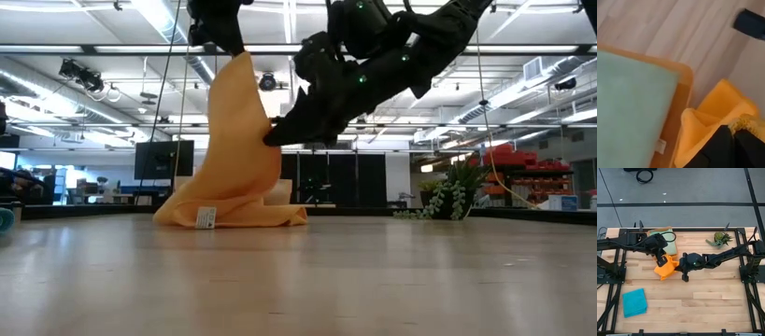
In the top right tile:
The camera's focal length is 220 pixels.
[request] camera to the surface at x=739, y=37 distance pls
No need to be exact. Answer in a sentence.
[reply] The picture puts the surface at x=739, y=37 at a depth of 350 millimeters.
[request] The surface at x=742, y=22 or the surface at x=597, y=73: which one is farther away from the camera? Answer in a sentence.
[reply] Comparing how far the surface at x=742, y=22 and the surface at x=597, y=73 are from the camera, the farther is the surface at x=597, y=73.
[request] Where along the depth axis is the surface at x=701, y=41, counting from the camera? No need to be exact. Answer in a sentence.
[reply] The surface at x=701, y=41 lies at roughly 352 millimeters from the camera.
[request] Tell me whether the surface at x=668, y=99 is closer to the camera than the surface at x=684, y=59.
[reply] yes
[request] the depth at the surface at x=660, y=23? No need to be exact. Answer in a sentence.
[reply] The distance from the camera to the surface at x=660, y=23 is 363 millimeters.
[request] How long would a straight line from the surface at x=684, y=59 to the surface at x=742, y=22 be? No need to be exact. Answer in a sentence.
[reply] The 3D distance between the surface at x=684, y=59 and the surface at x=742, y=22 comes to 162 millimeters.
